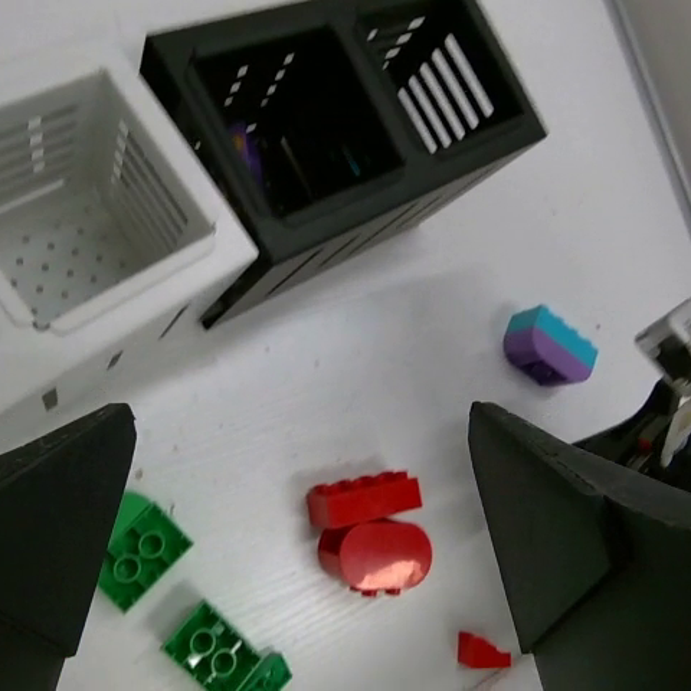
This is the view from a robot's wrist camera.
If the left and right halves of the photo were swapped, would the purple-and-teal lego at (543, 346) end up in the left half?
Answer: Yes.
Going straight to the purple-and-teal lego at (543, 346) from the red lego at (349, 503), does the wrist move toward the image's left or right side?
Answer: Right.
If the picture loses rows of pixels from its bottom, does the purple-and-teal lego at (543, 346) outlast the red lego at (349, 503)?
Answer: Yes.
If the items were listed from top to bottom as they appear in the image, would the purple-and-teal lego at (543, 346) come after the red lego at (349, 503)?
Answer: No.
